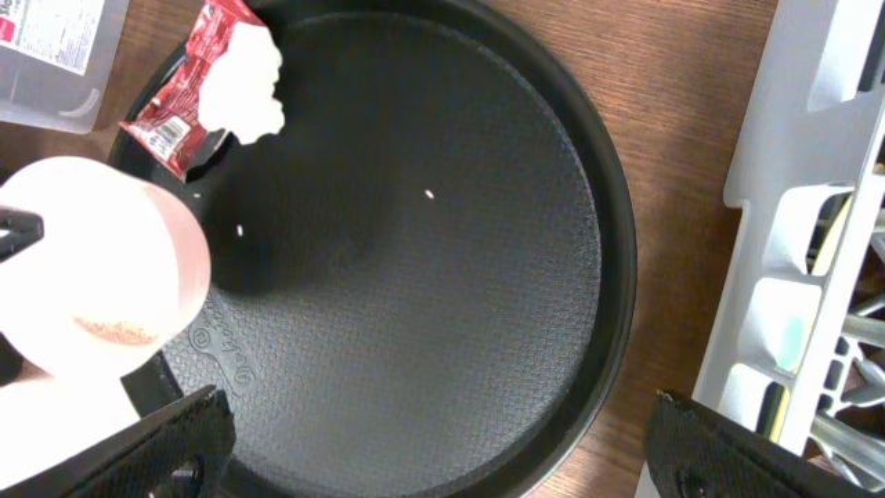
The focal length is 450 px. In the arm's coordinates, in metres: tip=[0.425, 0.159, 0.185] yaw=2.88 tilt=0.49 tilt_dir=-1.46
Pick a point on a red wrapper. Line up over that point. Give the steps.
Red wrapper: at (168, 130)
Going straight down, the gripper lands at: (496, 310)
Error right in the image ≈ -0.222 m
Error up in the image ≈ 0.117 m
Image right, in the arm's axes = (cos(yaw), sin(yaw)) = (cos(2.88), sin(2.88)) = (-0.966, 0.259)
Image up, in the arm's axes = (-sin(yaw), cos(yaw)) = (-0.259, -0.966)
Move = error right × image right + error up × image up = -0.222 × (-0.966, 0.259) + 0.117 × (-0.259, -0.966) = (0.184, -0.171) m
Goal = tip + move = (0.425, 0.159) + (0.184, -0.171) = (0.609, -0.012) m
Length of the move = √(0.184² + (-0.171)²) = 0.251 m
Already lined up (within 0.02 m)? 0.251 ≥ 0.02, so no
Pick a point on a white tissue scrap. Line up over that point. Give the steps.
White tissue scrap: at (241, 109)
Going straight down, the gripper lands at: (496, 310)
Error right in the image ≈ -0.160 m
Error up in the image ≈ 0.125 m
Image right, in the arm's axes = (cos(yaw), sin(yaw)) = (cos(2.88), sin(2.88)) = (-0.966, 0.259)
Image up, in the arm's axes = (-sin(yaw), cos(yaw)) = (-0.259, -0.966)
Move = error right × image right + error up × image up = -0.160 × (-0.966, 0.259) + 0.125 × (-0.259, -0.966) = (0.122, -0.162) m
Goal = tip + move = (0.425, 0.159) + (0.122, -0.162) = (0.547, -0.003) m
Length of the move = √(0.122² + (-0.162)²) = 0.203 m
Already lined up (within 0.02 m)? 0.203 ≥ 0.02, so no
